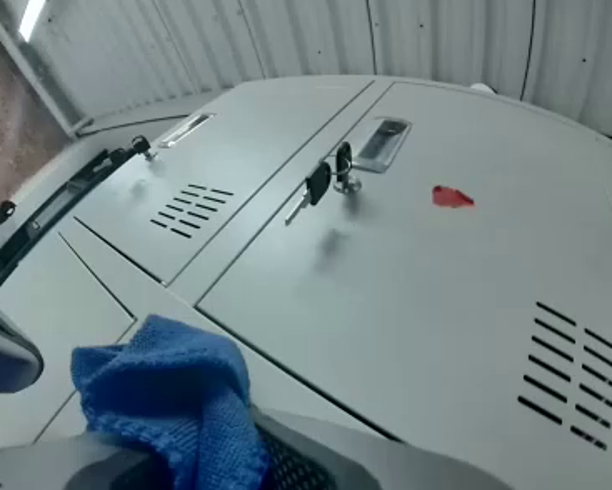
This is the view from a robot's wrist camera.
If I'm looking through this camera, how far away is the blue knitted cloth at (170, 397)? Answer in a sentence. The blue knitted cloth at (170, 397) lies at roughly 56 millimeters from the camera.
From where this photo was taken, how far away is the surface at (47, 359)? Answer in a sentence. Relative to the camera, the surface at (47, 359) sits at a depth of 114 millimeters.
Looking at this photo, what's the depth of the key at (316, 187)? Answer in a sentence. From where the picture was taken, the key at (316, 187) is about 154 millimeters away.
Please tell me the depth of the surface at (207, 159) as seen from the camera. Answer in a sentence. The distance from the camera to the surface at (207, 159) is 274 millimeters.
which is deeper the surface at (139, 74) or the surface at (274, 165)
Answer in a sentence. Between the surface at (139, 74) and the surface at (274, 165), the greater distance from the camera belongs to the surface at (139, 74).
From the camera, how far is the surface at (229, 299)? Answer in a sentence. In camera coordinates, the surface at (229, 299) has a depth of 143 millimeters.
Which is nearer to the camera, would you say: the surface at (32, 417) or the surface at (120, 197)? Answer in a sentence. Of the surface at (120, 197) and the surface at (32, 417), the one nearer the lens is the surface at (32, 417).
